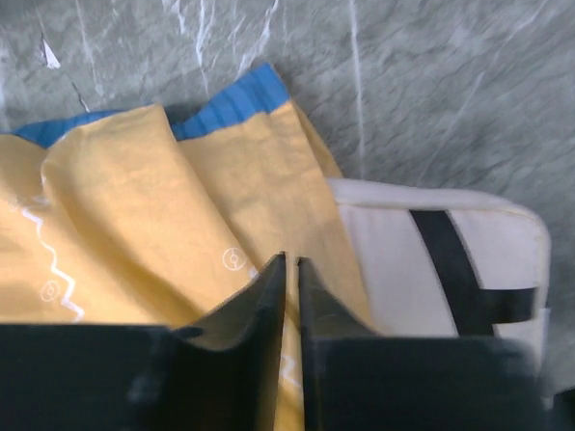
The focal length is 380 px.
Point to a pillow. Answer N/A if you can't see it.

(x=434, y=265)

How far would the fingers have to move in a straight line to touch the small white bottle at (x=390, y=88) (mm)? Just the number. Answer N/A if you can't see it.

N/A

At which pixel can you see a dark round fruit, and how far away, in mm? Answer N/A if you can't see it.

N/A

